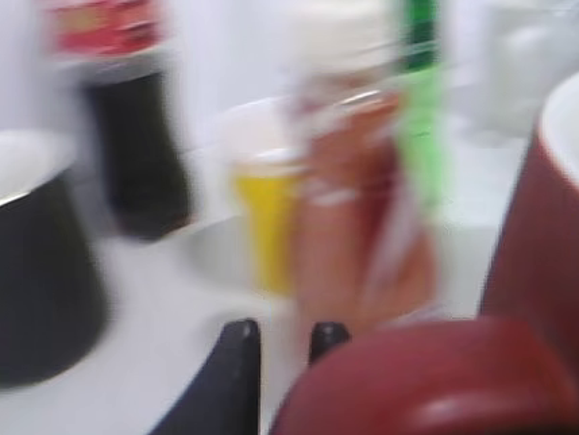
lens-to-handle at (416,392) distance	6.9 cm
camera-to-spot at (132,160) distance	35.5 cm
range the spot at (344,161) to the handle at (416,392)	12.8 cm
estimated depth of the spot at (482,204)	39.3 cm
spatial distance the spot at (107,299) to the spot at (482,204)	21.9 cm
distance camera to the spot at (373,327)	21.1 cm
